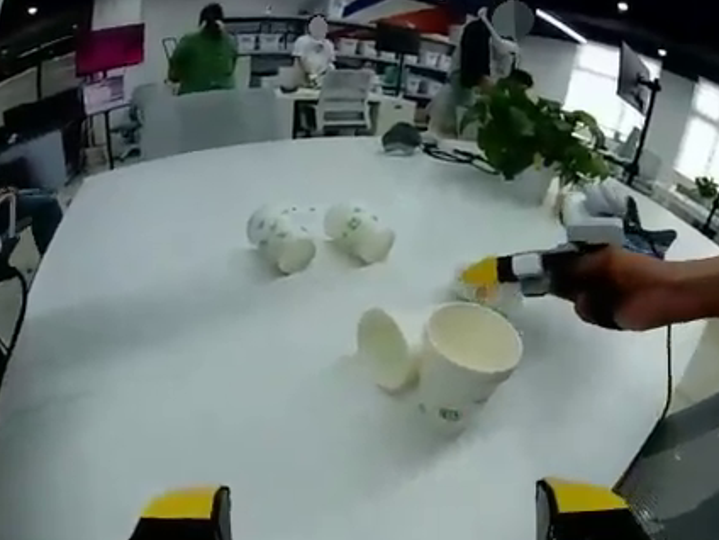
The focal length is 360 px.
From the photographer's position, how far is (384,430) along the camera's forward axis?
10.99 inches

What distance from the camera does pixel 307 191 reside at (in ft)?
2.396

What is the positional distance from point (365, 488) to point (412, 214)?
51.9cm

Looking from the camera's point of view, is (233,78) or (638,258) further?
(233,78)

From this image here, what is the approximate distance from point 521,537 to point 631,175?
94.56 inches

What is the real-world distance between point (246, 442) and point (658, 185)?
12.930 ft

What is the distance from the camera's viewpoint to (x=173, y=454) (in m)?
0.236

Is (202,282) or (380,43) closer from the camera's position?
(202,282)

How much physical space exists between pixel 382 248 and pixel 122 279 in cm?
37.0

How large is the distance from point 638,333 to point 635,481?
26.3 cm

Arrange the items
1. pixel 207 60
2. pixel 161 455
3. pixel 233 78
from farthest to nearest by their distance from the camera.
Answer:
1. pixel 233 78
2. pixel 207 60
3. pixel 161 455

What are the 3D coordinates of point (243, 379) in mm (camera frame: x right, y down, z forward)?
(-110, 99, 312)

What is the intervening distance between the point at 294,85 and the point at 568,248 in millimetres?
3671

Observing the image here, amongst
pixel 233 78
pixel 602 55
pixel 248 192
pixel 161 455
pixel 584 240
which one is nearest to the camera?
pixel 161 455

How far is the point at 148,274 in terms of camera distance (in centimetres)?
44.2

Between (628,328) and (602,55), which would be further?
(602,55)

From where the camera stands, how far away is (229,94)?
1009 millimetres

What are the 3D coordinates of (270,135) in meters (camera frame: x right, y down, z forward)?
(-0.296, -0.454, 1.116)

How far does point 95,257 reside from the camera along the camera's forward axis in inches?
18.58

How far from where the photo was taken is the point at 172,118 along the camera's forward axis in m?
0.940

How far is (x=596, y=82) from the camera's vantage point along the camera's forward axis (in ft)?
14.115

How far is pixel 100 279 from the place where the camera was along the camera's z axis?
1.397 ft

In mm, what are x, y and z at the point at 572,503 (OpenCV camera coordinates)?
(61, 65, 73)
